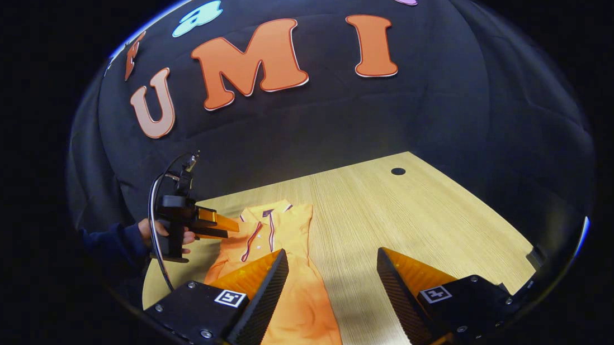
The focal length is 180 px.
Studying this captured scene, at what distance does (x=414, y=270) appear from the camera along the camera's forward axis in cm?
8.7

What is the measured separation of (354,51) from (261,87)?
31.5 cm

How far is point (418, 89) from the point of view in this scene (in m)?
0.51

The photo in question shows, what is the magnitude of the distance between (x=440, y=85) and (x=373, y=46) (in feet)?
1.08

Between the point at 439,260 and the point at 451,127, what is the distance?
65.0 centimetres

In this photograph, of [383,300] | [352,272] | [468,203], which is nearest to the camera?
[383,300]

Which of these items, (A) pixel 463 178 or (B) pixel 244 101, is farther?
(A) pixel 463 178

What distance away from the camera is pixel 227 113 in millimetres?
525

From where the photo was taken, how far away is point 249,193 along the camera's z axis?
68.1 centimetres

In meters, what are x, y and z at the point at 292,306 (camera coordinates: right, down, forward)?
(-0.035, 0.267, 0.234)

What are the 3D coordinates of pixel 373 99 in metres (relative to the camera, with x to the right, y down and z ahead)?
(0.219, -0.285, 0.538)

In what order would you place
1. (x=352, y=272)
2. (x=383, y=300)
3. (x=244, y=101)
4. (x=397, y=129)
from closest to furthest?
1. (x=383, y=300)
2. (x=352, y=272)
3. (x=244, y=101)
4. (x=397, y=129)

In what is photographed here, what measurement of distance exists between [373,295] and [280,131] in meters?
0.57

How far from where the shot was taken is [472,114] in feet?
1.66

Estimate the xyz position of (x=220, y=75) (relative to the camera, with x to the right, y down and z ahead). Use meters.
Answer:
(-0.279, -0.343, 0.438)

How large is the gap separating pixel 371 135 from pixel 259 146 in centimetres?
40.7

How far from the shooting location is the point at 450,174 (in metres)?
0.67

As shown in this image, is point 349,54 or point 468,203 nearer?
point 468,203

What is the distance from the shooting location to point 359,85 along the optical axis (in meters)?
0.50

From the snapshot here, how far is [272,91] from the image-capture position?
1.642ft

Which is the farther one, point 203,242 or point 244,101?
point 244,101

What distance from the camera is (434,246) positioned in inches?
10.56

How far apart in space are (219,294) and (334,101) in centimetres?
59.3
